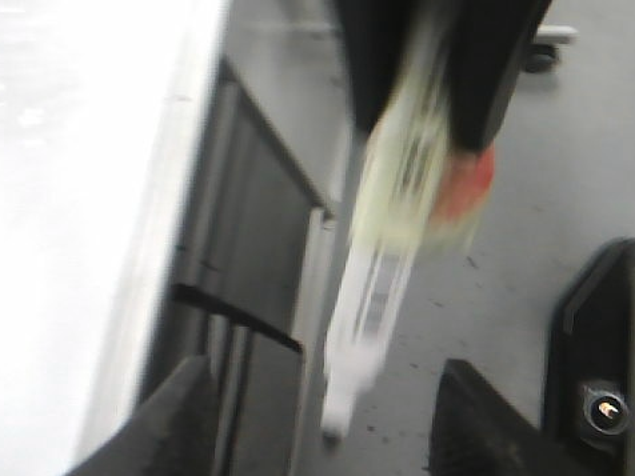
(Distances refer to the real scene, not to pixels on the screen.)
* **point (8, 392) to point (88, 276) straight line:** 2.2 inches
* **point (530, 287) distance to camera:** 42.1 inches
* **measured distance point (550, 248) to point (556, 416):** 11.4 inches
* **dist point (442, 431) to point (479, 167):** 2.3 inches
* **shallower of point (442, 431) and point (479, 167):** point (442, 431)
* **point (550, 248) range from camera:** 42.6 inches
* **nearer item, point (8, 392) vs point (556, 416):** point (8, 392)
